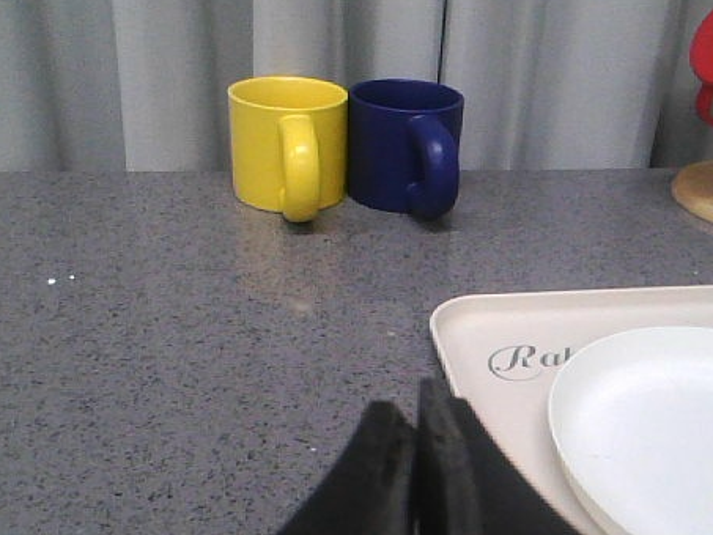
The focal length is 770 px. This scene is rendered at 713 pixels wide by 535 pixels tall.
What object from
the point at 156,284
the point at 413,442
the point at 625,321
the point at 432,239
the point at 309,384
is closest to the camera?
the point at 413,442

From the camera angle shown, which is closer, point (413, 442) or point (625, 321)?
point (413, 442)

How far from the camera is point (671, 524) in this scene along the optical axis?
0.311 metres

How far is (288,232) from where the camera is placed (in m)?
0.559

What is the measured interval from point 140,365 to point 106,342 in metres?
0.032

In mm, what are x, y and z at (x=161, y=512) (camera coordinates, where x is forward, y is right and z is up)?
(320, -79, -99)

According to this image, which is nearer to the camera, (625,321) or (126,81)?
(625,321)

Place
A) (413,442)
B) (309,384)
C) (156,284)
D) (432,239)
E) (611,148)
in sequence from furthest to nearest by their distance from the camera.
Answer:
(611,148), (432,239), (156,284), (309,384), (413,442)

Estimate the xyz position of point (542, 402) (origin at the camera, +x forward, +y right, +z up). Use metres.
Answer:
(0.386, 0.094, -0.068)

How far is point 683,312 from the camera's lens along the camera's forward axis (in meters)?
0.464

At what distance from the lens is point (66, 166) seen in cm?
68.6

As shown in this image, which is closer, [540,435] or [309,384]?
[540,435]

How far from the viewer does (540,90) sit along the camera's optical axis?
0.663m

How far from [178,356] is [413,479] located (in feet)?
1.068

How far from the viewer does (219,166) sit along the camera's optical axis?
2.213 ft

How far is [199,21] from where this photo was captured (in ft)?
2.032

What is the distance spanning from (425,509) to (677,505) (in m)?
0.255

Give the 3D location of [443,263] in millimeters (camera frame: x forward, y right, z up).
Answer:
(520, 59, 3)

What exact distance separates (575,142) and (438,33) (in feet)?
0.521

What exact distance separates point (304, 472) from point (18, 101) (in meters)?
0.434

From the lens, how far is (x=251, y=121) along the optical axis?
0.559 meters

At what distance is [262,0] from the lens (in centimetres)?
60.1

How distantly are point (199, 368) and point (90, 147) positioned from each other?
0.341 metres
